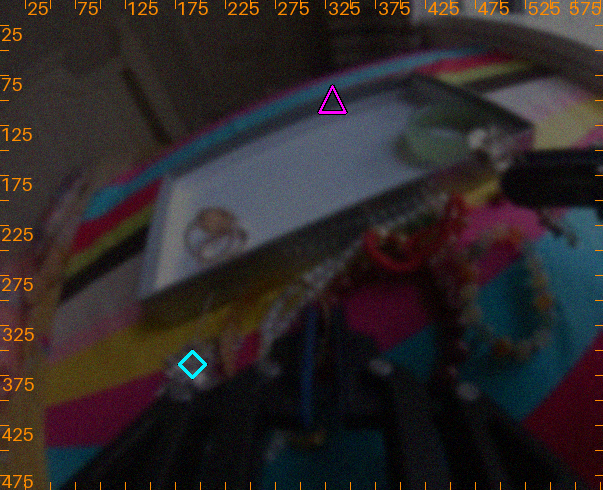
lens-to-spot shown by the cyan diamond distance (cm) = 13
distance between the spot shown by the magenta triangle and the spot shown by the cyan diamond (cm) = 27
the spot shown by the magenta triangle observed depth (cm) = 26
